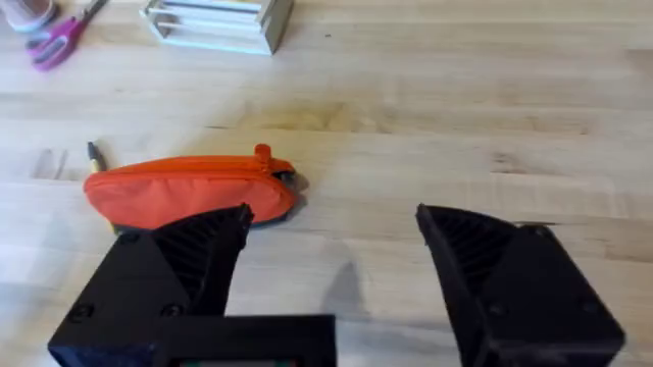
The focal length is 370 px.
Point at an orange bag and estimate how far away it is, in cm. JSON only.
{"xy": [146, 194], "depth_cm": 39.4}
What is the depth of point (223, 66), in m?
0.545
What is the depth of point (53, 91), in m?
0.569
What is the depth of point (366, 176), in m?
0.454
